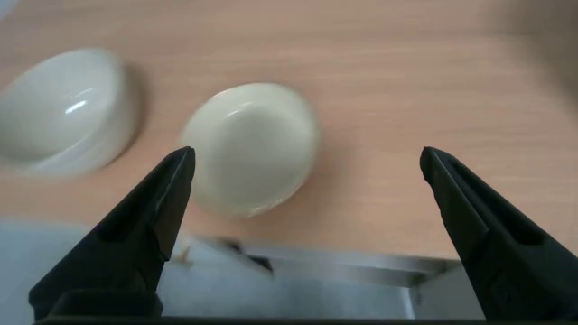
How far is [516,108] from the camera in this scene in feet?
1.066

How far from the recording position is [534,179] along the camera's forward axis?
11.14 inches

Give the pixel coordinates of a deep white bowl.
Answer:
(67, 107)

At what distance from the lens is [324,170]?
33.2 centimetres

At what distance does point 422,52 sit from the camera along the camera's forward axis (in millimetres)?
395

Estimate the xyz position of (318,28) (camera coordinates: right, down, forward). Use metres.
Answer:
(0.047, -0.211, 0.464)

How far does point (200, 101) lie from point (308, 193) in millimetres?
221

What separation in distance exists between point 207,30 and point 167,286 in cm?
92.2

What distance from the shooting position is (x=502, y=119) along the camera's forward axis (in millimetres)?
322

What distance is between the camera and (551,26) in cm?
37.6

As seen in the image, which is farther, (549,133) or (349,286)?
(349,286)

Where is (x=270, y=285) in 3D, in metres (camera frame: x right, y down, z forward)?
(-0.061, 0.422, 1.000)

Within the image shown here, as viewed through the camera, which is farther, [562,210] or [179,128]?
[179,128]

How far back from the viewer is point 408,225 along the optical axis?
28.4 centimetres

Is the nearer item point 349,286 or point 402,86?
point 402,86

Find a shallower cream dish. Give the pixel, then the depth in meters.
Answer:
(253,148), 0.365 meters

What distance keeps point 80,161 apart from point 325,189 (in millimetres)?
284

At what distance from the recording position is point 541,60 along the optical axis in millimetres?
352

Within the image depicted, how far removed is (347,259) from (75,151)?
1.021ft
